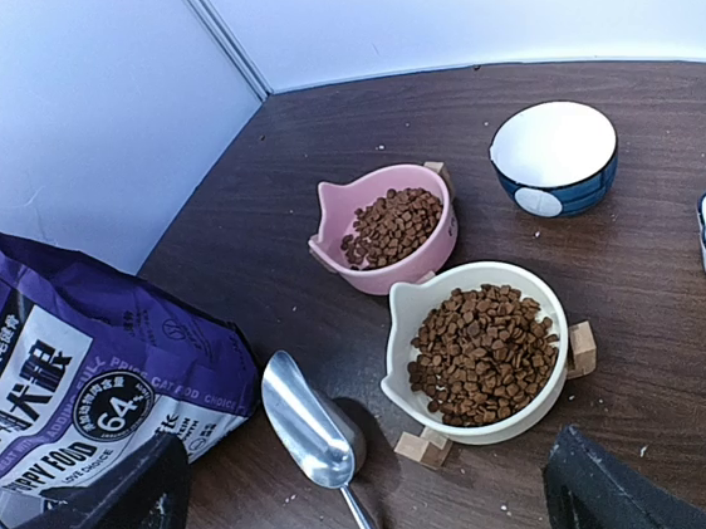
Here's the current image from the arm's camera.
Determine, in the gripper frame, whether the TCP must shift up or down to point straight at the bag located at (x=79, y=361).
down

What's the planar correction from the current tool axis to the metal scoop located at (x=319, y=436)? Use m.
left 0.032 m; down 0.168 m

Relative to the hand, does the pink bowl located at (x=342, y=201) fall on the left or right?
left

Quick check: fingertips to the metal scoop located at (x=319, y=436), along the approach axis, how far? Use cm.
14.4 cm

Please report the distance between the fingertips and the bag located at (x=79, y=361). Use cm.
23.2 cm

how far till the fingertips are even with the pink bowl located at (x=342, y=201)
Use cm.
34.2 cm

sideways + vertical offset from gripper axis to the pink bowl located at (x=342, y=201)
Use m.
left 0.021 m; down 0.055 m

